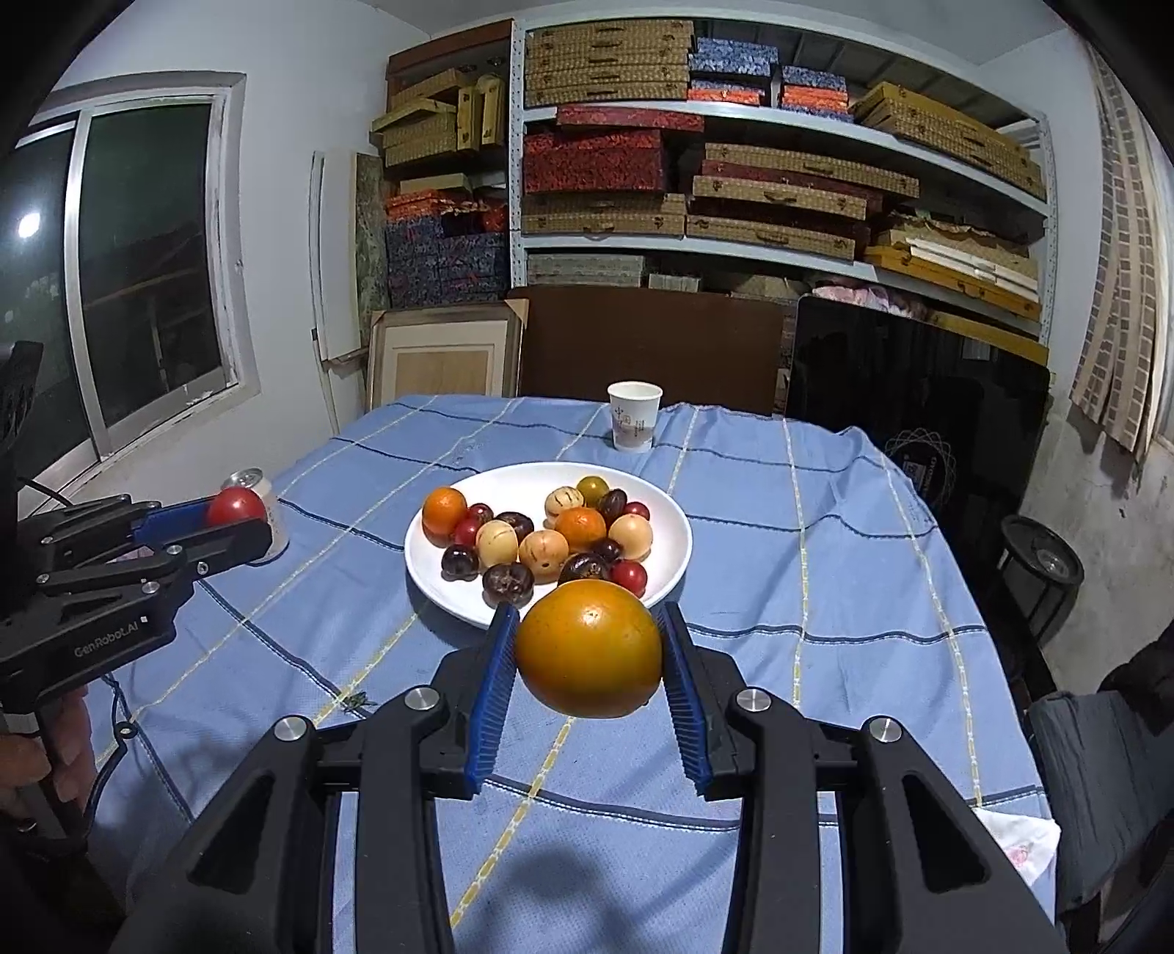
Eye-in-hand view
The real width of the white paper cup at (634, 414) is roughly 6.2cm.
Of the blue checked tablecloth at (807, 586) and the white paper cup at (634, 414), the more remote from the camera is the white paper cup.
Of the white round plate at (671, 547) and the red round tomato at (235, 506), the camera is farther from the white round plate.
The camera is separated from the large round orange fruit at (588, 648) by 10.0cm.
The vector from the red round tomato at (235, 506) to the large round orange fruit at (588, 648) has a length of 16.1cm.
